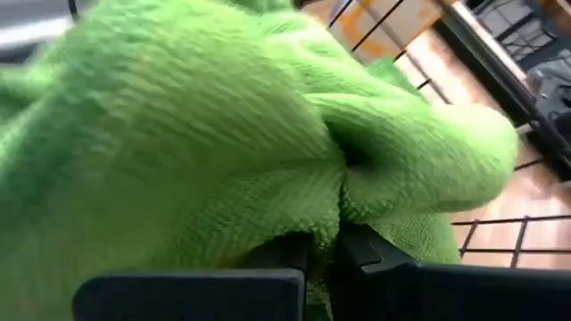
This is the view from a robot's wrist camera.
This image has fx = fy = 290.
the point at [317, 283] vs the point at [525, 211] farther ... The point at [525, 211]
distance camera to the point at [343, 101] ... 7.8 cm
viewer distance to the point at [252, 275] ... 3.5 cm
lens-to-point at [157, 240] distance ... 8.0 cm
the point at [186, 251] distance from viewpoint ... 8.1 cm
depth to the point at [277, 240] ... 7.2 cm
